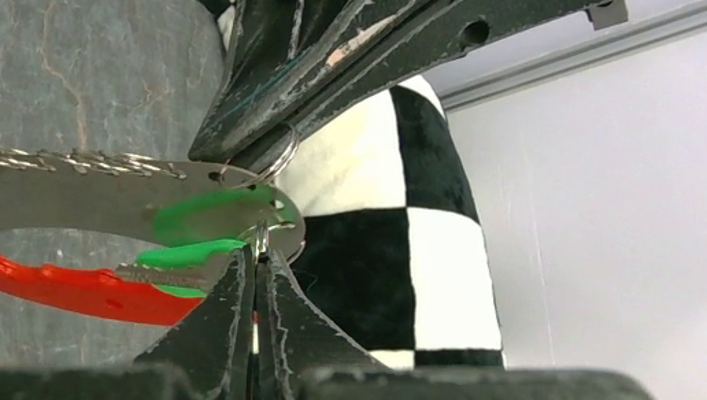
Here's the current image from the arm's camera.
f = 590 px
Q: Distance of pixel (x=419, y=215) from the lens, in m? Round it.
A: 0.66 m.
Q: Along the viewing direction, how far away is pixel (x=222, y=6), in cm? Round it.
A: 73 cm.
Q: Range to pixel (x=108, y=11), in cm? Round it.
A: 59 cm.
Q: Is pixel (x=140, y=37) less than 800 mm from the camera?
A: Yes.
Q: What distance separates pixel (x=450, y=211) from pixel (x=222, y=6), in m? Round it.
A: 0.38 m.
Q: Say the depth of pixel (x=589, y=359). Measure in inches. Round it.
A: 31 in.
